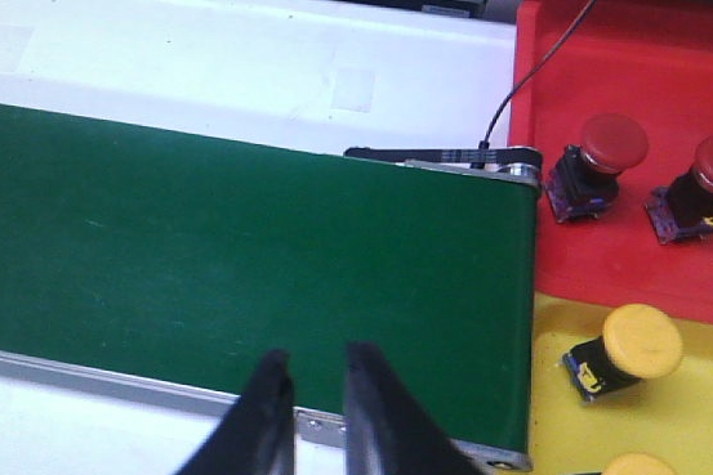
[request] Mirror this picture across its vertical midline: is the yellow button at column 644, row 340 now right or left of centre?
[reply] Left
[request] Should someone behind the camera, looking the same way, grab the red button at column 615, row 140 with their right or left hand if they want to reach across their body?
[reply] Left
